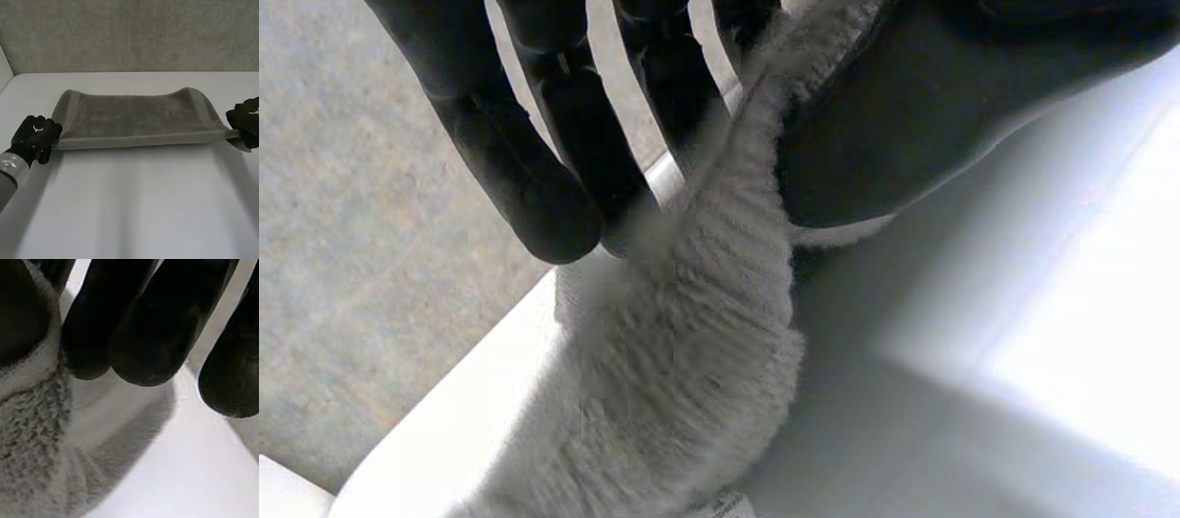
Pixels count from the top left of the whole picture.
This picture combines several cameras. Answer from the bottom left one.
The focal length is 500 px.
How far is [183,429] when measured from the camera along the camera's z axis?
1.798 ft

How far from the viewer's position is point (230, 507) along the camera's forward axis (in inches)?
20.15

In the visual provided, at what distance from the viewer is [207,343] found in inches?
26.72

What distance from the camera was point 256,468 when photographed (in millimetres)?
648

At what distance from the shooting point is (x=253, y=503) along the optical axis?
1.848ft
